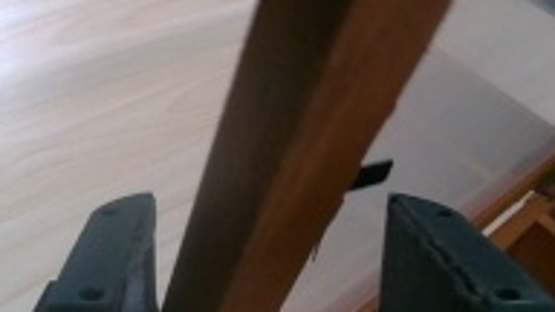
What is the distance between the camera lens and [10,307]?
0.207 meters

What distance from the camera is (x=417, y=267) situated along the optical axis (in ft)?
0.286

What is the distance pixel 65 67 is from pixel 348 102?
274 millimetres

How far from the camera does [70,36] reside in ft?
1.065

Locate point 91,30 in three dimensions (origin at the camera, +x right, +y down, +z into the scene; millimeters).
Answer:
(-100, -67, 333)

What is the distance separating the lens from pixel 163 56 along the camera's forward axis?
1.105 feet

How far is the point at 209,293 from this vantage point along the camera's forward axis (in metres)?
0.072

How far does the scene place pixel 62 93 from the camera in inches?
11.46

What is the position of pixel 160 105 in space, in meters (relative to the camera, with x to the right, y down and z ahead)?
(-0.058, -0.025, 0.309)

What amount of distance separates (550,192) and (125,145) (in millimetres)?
183

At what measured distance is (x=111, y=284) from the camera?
0.073 meters

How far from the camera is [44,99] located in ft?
0.936

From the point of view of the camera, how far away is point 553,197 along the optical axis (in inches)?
10.73

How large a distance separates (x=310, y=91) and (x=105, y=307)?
0.115 feet

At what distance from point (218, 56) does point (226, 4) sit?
57 millimetres

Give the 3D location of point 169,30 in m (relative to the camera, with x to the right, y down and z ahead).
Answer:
(-0.062, -0.070, 0.355)

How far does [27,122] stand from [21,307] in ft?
0.311
